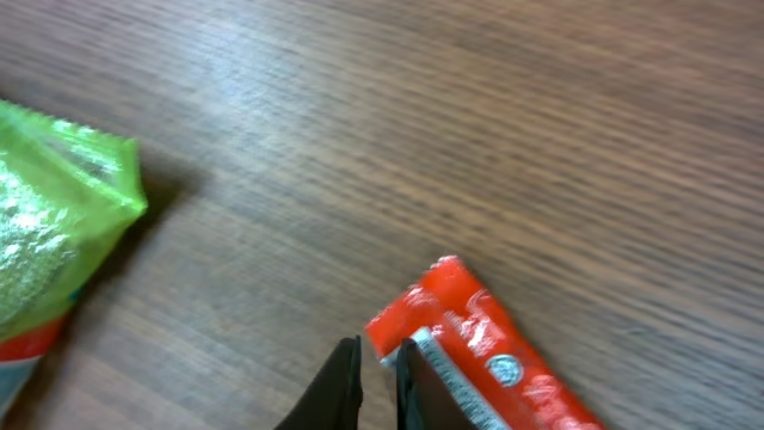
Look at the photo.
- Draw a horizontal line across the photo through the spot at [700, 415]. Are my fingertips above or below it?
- Above
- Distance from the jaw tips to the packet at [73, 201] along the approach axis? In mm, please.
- 34 mm
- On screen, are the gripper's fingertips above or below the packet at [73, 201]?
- Below
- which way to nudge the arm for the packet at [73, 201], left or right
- Left
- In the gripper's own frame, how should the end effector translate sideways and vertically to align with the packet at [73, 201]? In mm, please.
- 92 mm to the left / 27 mm up
